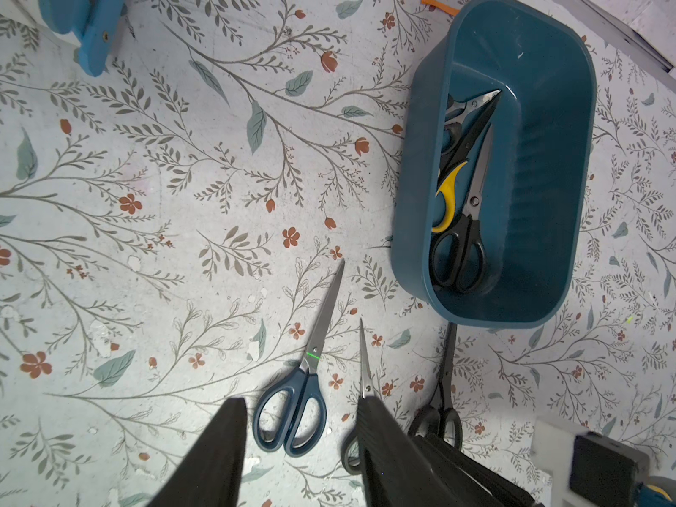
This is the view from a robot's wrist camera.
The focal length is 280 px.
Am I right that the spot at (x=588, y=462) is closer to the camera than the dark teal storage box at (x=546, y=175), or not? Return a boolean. True
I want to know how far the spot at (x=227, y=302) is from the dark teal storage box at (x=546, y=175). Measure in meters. 0.323
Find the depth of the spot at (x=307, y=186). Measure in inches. 9.4
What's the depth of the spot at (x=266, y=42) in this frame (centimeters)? 21.9
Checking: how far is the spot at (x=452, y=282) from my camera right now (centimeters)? 28.6
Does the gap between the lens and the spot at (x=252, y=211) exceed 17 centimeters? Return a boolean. True
